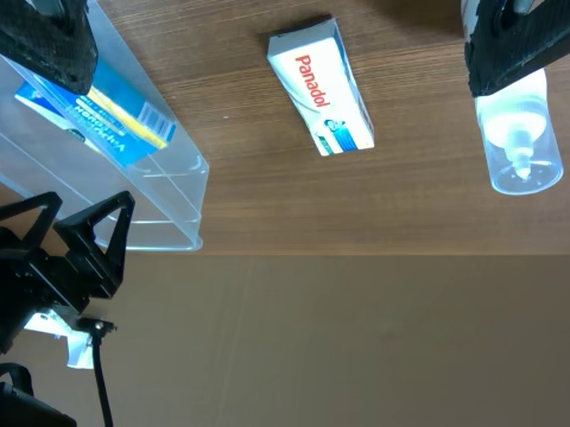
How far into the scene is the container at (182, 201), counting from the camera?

37.7 centimeters

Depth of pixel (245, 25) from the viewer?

28.2 centimeters

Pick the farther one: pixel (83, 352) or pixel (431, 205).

pixel (431, 205)

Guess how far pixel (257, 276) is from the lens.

64.4 centimeters

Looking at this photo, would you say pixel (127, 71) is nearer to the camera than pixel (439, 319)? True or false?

true

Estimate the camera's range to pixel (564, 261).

53.9 centimeters

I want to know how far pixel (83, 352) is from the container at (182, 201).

15.8 centimeters

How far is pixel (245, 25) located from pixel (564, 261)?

53.4 centimeters

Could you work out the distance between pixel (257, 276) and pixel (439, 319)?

28.6 centimeters

